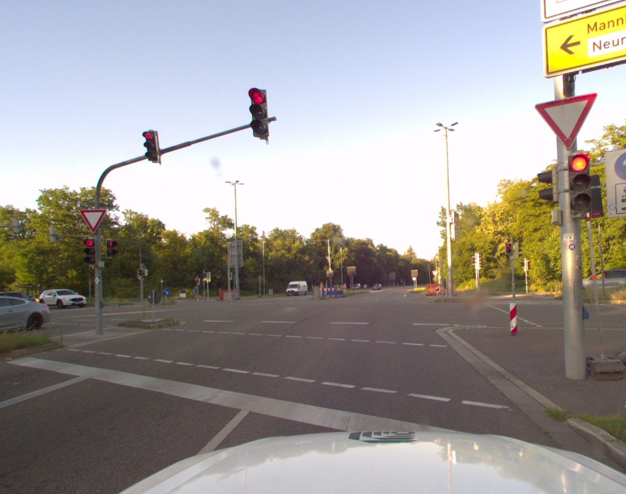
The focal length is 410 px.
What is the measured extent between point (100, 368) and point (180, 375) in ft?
6.60

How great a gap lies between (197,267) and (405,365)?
214 feet

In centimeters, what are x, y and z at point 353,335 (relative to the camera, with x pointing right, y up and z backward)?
(115, -236, -1071)

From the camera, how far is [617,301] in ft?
51.3

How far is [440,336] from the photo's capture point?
9.71m

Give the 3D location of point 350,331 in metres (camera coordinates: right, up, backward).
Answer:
(1.14, -2.43, -11.54)

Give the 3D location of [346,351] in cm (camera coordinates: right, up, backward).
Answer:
(76, -219, -841)

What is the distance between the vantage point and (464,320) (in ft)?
42.1

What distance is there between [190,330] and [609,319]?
1337cm

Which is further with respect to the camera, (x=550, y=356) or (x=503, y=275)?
(x=503, y=275)

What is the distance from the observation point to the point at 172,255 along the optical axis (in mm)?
71517

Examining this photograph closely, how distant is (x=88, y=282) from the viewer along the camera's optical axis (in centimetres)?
6913

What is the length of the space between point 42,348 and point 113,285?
201 ft

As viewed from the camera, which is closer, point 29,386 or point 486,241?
point 29,386

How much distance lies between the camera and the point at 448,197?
3304 cm

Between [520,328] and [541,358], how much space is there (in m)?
4.15

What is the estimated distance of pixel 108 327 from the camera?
1701cm

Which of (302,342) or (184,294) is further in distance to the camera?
(184,294)

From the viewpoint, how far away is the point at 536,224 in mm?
46771

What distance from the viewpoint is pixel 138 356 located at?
9.20m

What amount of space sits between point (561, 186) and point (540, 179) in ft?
1.41

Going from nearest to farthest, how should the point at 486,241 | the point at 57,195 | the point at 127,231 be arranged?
1. the point at 486,241
2. the point at 57,195
3. the point at 127,231

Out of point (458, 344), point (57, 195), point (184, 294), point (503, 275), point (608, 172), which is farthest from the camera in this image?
point (57, 195)
